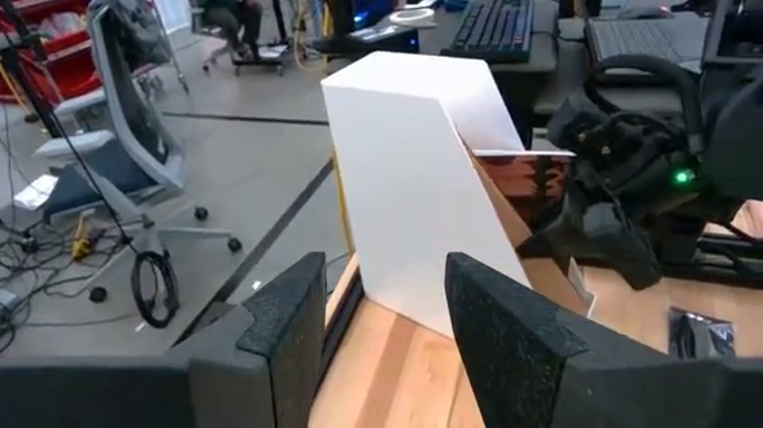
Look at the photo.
[INFO] the thin brown-covered book located at [523, 175] side relative to gripper (left/right): right
[INFO] the thin brown-covered book located at [523, 175] distance to camera: 36 cm
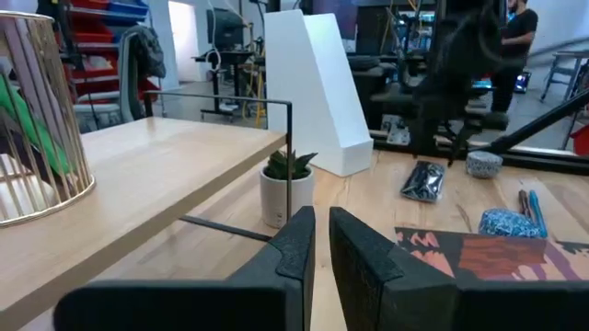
[INFO] the small potted plant located at [281, 188] side relative to gripper (left/right): left
[INFO] the small potted plant located at [281, 188] distance to camera: 40 cm
